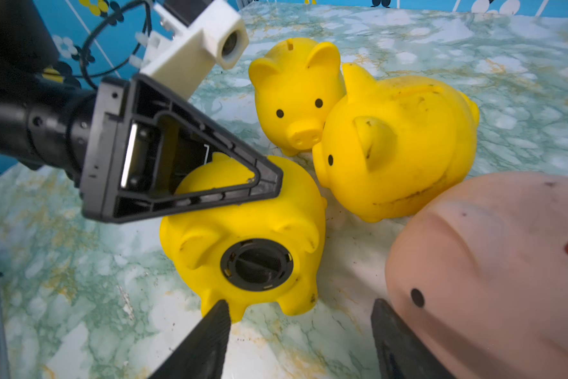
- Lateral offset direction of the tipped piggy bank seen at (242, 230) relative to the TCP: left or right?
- left
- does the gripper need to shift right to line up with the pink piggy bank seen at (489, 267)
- yes
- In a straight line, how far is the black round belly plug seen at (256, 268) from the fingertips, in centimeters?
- about 4.3 centimeters
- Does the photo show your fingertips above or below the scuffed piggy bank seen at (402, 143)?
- below
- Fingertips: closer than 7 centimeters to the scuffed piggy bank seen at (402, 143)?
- no
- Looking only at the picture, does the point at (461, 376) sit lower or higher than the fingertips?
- lower
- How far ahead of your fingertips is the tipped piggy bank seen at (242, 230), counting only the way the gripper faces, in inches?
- about 1.3 inches
